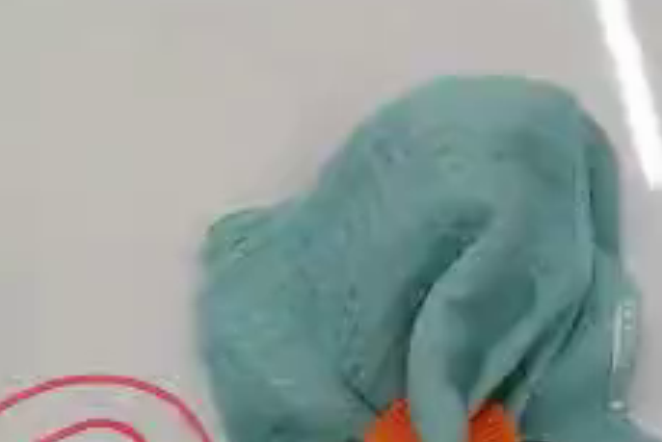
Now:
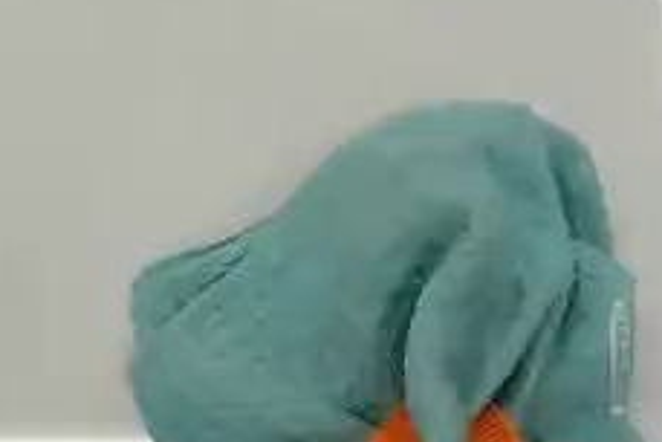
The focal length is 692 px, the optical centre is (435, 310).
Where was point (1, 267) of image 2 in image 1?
out of view
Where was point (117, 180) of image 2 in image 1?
out of view
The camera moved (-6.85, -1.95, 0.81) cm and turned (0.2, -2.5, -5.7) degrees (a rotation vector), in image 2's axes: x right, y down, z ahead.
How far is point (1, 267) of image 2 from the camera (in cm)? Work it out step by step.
In image 1: out of view, so can't triangulate
Depth ~ 23.4 cm
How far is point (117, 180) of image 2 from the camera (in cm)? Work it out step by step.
In image 1: out of view, so can't triangulate
Depth ~ 24.9 cm
